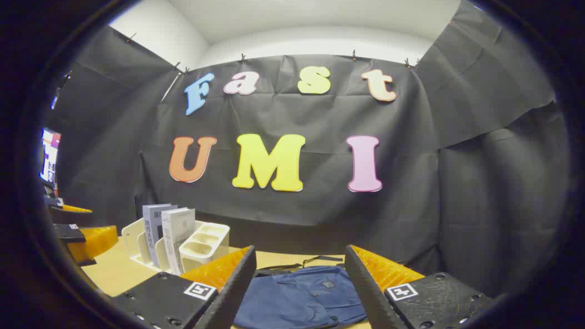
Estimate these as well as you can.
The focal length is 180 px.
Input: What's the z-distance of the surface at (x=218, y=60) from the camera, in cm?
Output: 114 centimetres
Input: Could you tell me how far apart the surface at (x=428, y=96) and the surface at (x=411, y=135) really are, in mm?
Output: 302 millimetres
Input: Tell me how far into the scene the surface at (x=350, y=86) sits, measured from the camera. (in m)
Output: 0.92 metres
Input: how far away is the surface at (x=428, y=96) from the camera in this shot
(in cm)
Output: 74 centimetres
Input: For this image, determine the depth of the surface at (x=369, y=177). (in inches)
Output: 29 inches
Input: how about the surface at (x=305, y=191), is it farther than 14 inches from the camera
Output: yes
